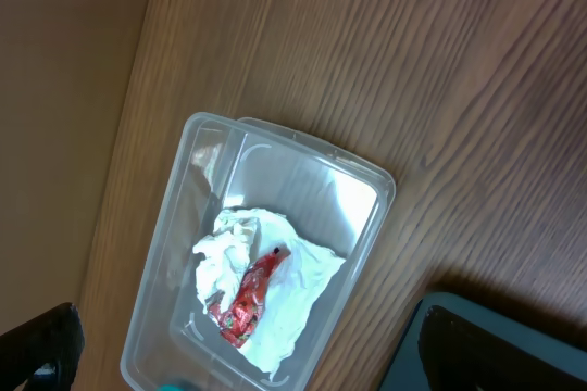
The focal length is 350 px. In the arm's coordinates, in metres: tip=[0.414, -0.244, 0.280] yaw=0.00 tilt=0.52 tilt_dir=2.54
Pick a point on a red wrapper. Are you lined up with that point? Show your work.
Red wrapper: at (236, 320)
Where the gripper would land: (372, 193)
Offset right in the picture: about -0.139 m
Offset up in the picture: about -0.156 m
Picture right, in the arm's axes = (cos(yaw), sin(yaw)) = (cos(0.00), sin(0.00)) = (1.000, 0.000)
Picture up, in the arm's axes = (-sin(yaw), cos(yaw)) = (0.000, 1.000)
Move = offset right * picture right + offset up * picture up = -0.139 * (1.000, 0.000) + (-0.156) * (0.000, 1.000) = (-0.139, -0.156) m
Goal = tip + move = (0.414, -0.244) + (-0.139, -0.156) = (0.275, -0.400) m
Distance to move = sqrt((-0.139)^2 + (-0.156)^2) = 0.209 m
Lined up (within 0.02 m)? 0.209 >= 0.02, so no
